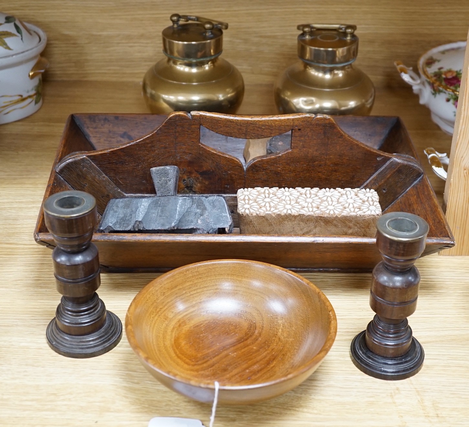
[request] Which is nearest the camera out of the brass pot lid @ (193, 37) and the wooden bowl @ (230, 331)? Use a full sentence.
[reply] The nearer to the camera, of the brass pot lid @ (193, 37) and the wooden bowl @ (230, 331), is the wooden bowl.
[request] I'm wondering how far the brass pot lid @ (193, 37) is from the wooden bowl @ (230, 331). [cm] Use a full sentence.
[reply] distance from the wooden bowl @ (230, 331) to the brass pot lid @ (193, 37) is roughly 45.6 centimeters
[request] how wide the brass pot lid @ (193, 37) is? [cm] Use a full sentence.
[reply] The real width of the brass pot lid @ (193, 37) is roughly 8.1 centimeters.
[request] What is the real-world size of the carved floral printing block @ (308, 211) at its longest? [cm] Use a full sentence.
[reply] Lengthwise, the carved floral printing block @ (308, 211) comes in at around 17.1 centimeters.
